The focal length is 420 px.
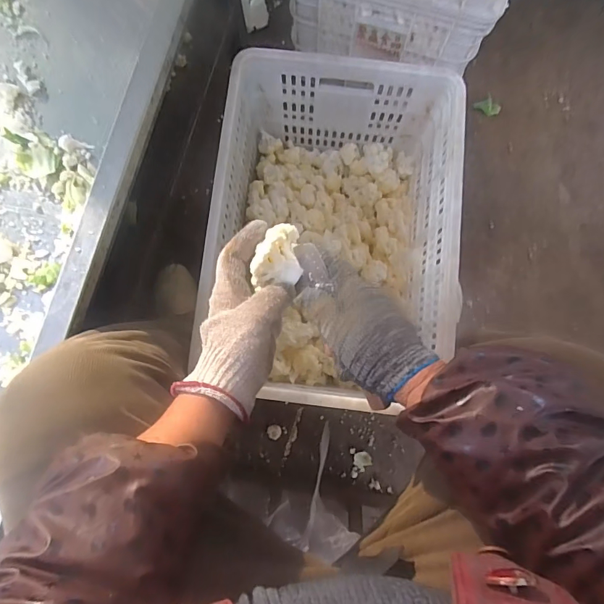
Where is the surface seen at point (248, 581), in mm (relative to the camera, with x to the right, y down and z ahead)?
(-46, 238, 354)

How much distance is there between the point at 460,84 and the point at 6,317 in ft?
2.281

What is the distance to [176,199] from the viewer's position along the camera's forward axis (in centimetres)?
82.0

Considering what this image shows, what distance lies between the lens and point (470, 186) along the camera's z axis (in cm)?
86.0

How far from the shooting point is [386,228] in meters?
0.769

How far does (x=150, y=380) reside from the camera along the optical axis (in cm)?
39.8

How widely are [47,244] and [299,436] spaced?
54.8cm

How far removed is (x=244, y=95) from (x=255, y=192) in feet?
0.537

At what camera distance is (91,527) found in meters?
0.273

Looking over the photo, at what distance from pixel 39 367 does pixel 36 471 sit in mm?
86

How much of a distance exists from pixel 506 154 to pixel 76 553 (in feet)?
3.178

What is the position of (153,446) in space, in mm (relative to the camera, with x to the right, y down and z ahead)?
(-113, 109, 315)

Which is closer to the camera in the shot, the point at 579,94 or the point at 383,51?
the point at 383,51

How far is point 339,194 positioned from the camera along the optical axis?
825 mm

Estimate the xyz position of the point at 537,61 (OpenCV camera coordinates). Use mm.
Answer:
(498, -508, 877)

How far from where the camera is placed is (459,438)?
296 millimetres

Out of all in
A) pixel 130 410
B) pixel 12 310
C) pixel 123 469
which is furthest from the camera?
pixel 12 310

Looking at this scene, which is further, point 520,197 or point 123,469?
point 520,197

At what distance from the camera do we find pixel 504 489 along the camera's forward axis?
283mm

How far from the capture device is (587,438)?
10.90 inches

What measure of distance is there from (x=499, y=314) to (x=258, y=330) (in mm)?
668

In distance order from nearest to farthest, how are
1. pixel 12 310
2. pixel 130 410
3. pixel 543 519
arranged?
1. pixel 543 519
2. pixel 130 410
3. pixel 12 310
